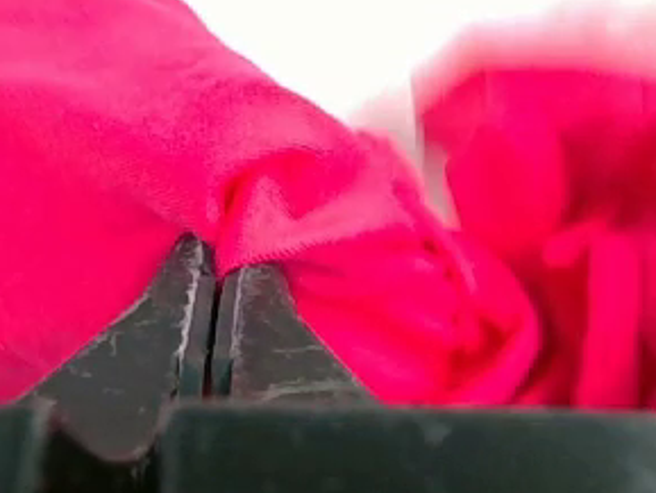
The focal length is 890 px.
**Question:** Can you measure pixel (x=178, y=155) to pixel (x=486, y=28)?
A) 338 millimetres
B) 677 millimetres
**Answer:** A

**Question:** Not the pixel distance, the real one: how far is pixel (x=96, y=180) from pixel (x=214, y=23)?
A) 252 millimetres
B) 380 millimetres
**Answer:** A

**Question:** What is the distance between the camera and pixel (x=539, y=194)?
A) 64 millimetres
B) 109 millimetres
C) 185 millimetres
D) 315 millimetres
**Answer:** D

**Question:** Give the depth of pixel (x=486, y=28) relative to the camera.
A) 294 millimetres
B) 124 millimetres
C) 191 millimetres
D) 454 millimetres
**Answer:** D

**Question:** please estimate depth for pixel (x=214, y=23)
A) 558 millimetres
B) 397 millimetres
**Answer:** B

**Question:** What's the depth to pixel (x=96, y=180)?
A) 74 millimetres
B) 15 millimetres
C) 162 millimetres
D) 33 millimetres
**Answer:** C

